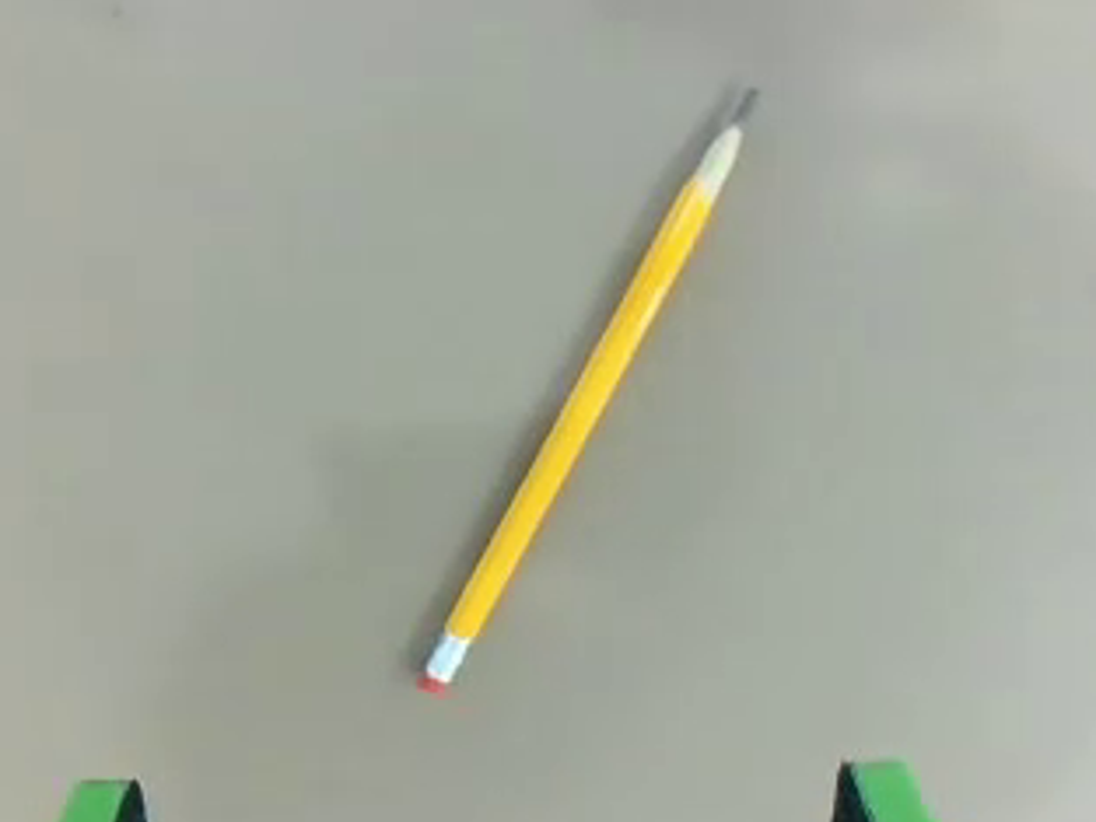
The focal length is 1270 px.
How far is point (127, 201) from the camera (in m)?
0.27
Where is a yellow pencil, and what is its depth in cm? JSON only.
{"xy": [677, 236], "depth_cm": 26.9}
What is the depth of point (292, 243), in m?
0.27
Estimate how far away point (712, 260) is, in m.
0.28
